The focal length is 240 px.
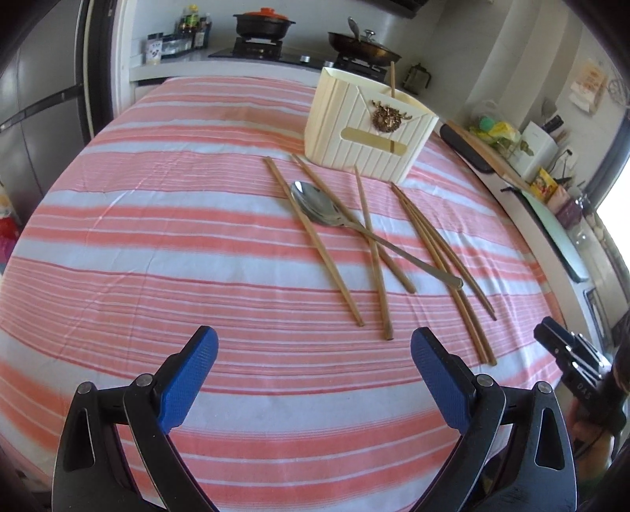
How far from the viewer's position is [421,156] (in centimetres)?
44.6

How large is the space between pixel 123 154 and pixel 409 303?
0.393 m

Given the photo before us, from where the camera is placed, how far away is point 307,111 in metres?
0.442

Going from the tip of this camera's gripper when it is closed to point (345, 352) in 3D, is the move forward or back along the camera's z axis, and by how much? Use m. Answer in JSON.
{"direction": "forward", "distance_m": 0.037}

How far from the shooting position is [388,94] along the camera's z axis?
32.1cm

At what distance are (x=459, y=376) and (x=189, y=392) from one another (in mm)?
100

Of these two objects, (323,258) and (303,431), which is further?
(323,258)

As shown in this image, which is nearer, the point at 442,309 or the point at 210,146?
the point at 442,309

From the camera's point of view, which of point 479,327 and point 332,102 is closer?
point 479,327

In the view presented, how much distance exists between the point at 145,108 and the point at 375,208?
477mm

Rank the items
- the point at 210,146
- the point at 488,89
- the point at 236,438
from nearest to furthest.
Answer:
the point at 236,438
the point at 210,146
the point at 488,89

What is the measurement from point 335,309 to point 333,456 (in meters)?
0.112

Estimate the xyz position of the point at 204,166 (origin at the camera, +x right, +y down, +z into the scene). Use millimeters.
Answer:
(-128, -112, 253)

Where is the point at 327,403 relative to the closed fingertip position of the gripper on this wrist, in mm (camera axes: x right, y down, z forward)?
(10, 59, 10)

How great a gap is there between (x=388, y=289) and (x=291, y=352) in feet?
0.351

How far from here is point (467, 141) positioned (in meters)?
0.539

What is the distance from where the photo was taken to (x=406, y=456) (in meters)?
0.122

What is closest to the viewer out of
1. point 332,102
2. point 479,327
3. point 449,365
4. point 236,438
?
point 449,365

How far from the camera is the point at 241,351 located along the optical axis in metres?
0.149

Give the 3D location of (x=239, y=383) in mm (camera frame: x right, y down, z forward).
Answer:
(-47, 77, 135)

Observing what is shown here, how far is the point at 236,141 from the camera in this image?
0.300 m

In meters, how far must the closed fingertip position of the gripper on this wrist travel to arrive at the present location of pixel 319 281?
0.073

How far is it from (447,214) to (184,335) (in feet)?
1.248

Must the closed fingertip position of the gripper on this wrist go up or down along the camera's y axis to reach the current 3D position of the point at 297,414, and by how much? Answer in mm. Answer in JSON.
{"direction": "down", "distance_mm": 63}

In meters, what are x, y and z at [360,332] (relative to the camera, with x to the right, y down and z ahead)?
(0.037, 0.056, 0.181)

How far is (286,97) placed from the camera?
0.481m

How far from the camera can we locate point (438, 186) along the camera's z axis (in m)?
0.387
